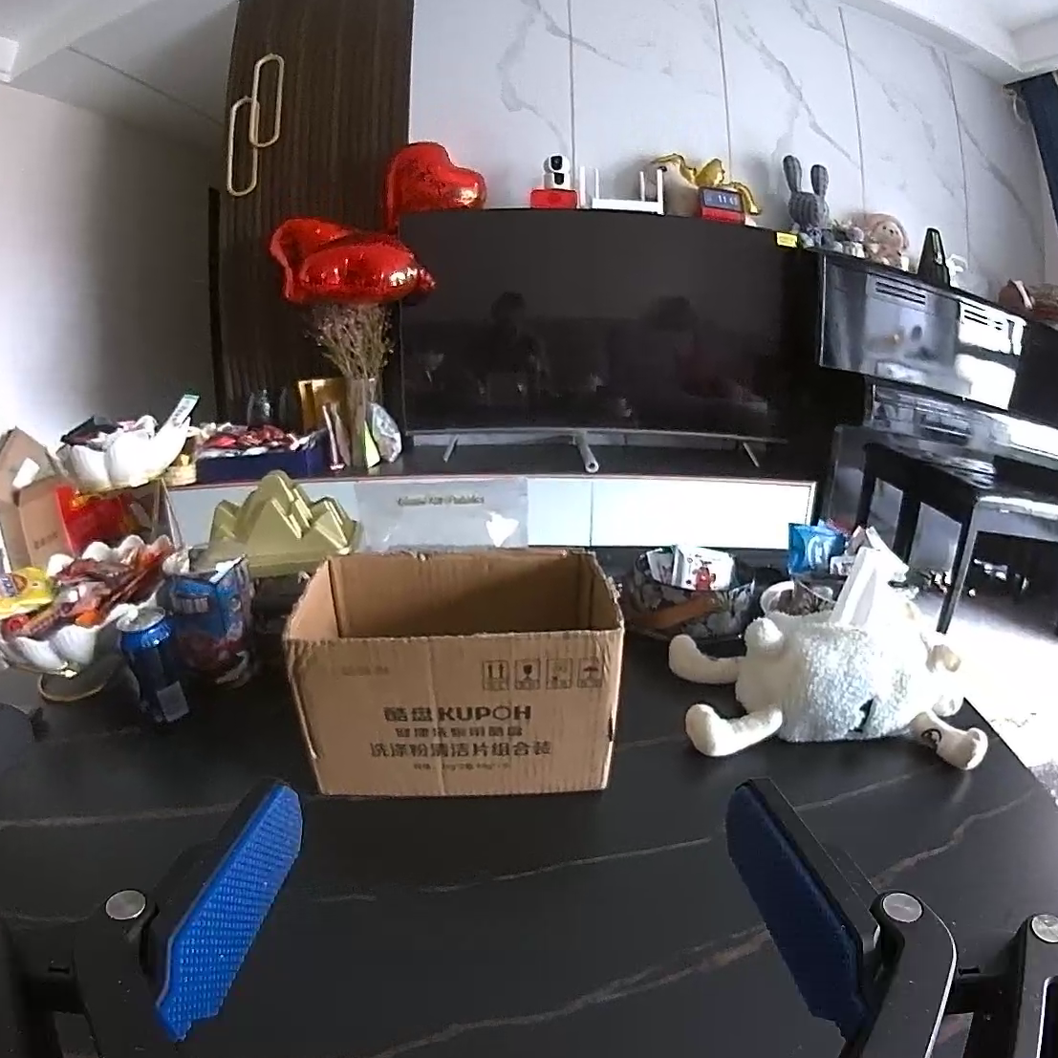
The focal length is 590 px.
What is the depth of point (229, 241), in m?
1.540
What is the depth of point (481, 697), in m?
0.405
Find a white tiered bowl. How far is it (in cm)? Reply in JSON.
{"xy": [61, 645], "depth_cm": 46.6}
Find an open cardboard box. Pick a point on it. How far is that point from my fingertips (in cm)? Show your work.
Where the fingertips would meet: at (518, 776), depth ≈ 12.9 cm
Open cardboard box: at (463, 669), depth ≈ 39.4 cm
Ahead = object depth - fingertip depth = 39.4 - 12.9 = 26.5 cm
Right of the fingertips ≈ -3.5 cm
Down from the fingertips ≈ 0.1 cm
Distance = √(ahead² + right² + down²) = √(26.5² + (-3.5)² + 0.1²) = 26.7 cm
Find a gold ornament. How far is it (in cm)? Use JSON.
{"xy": [281, 526], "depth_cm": 64.9}
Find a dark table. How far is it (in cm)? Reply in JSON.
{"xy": [506, 922], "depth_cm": 34.8}
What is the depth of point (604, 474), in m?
1.559
